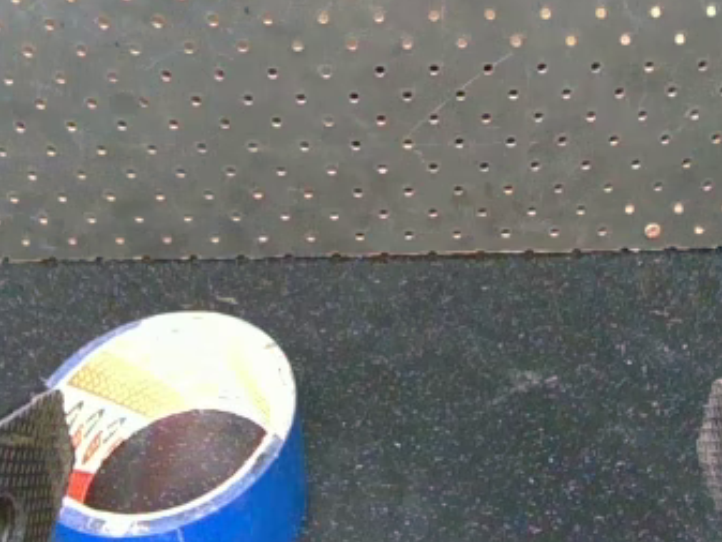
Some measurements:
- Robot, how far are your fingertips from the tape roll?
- Around 215 millimetres to the tape roll.
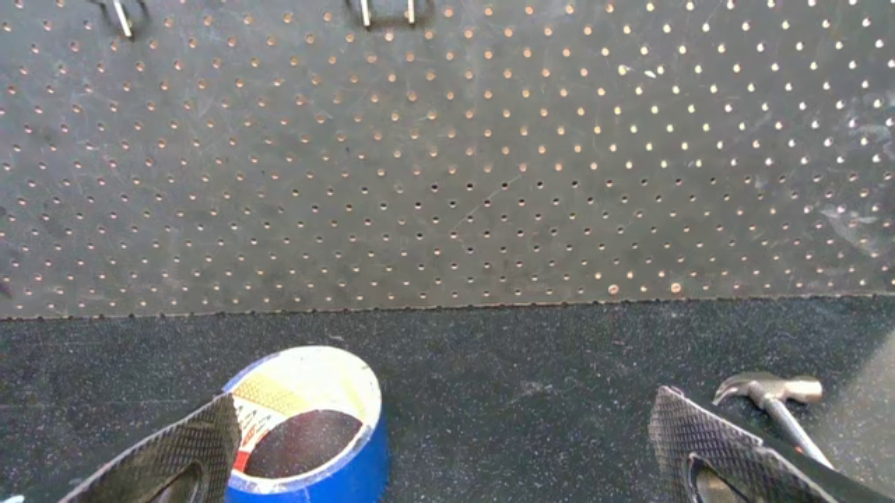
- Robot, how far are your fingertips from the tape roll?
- Around 208 millimetres to the tape roll.
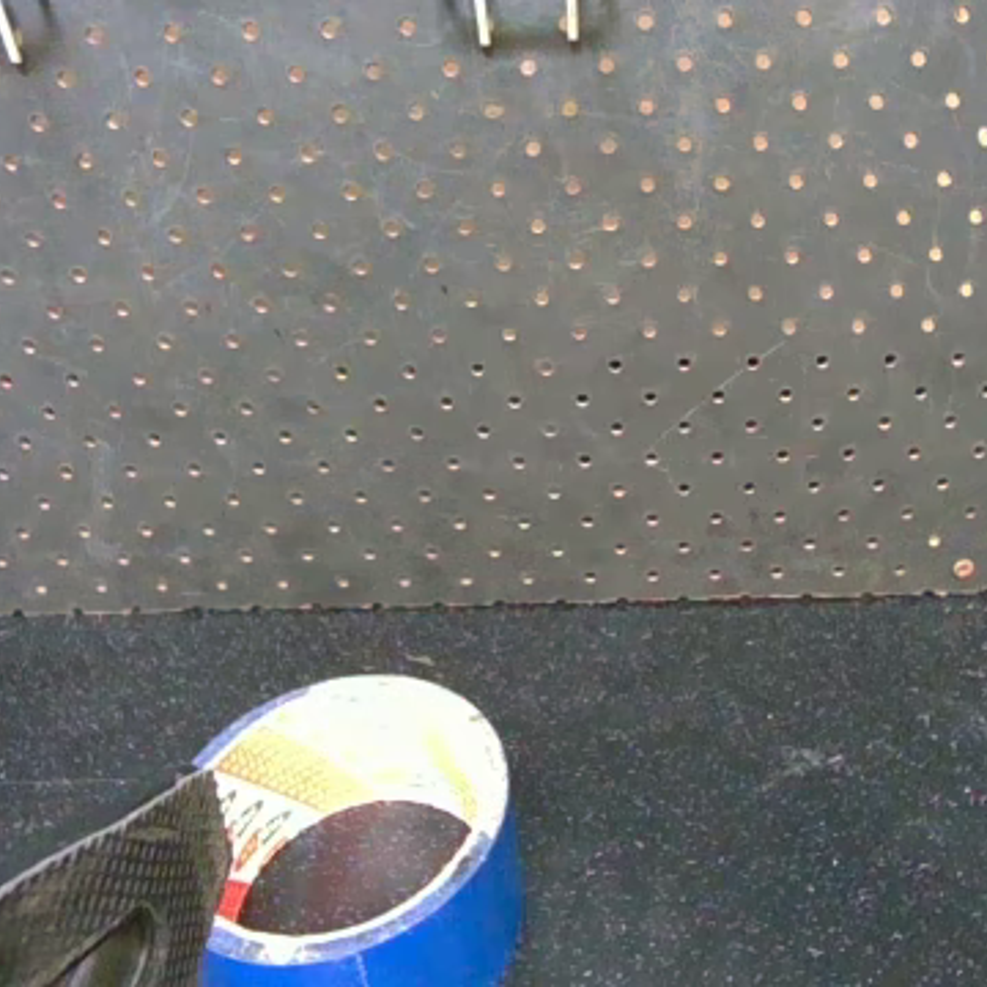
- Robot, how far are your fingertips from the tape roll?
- Around 222 millimetres to the tape roll.
